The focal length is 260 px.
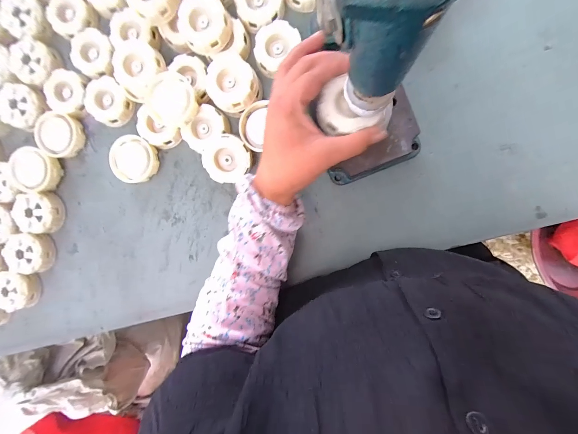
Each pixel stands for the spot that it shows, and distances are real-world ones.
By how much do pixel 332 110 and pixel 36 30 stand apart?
0.450 m

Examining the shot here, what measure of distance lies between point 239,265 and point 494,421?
8.65 inches

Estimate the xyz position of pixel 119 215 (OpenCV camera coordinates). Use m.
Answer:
(-0.249, -0.002, 0.376)

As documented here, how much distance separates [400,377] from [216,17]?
16.33 inches

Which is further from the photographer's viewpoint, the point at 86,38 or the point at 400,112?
the point at 86,38

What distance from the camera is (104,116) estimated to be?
0.363m

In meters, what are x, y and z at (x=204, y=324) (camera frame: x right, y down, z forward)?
(-0.091, 0.115, 0.276)

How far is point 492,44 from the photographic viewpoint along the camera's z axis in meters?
0.311

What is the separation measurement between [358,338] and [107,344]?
0.536 metres

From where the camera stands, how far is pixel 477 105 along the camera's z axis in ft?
1.034

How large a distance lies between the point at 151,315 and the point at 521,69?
1.915 feet

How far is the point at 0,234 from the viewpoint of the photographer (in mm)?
377

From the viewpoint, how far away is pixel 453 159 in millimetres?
319

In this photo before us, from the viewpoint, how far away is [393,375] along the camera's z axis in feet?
0.537

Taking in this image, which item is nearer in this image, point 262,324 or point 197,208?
point 262,324

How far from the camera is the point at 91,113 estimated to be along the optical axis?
365mm

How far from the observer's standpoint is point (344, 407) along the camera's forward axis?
162 millimetres

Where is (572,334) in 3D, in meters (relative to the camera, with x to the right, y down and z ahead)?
(0.187, 0.078, 0.169)

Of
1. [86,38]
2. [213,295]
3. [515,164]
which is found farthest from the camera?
[86,38]

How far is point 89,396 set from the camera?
466 millimetres

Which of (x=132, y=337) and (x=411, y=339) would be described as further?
(x=132, y=337)

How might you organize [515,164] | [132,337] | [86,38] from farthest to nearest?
1. [132,337]
2. [86,38]
3. [515,164]

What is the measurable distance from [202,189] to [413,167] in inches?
11.33
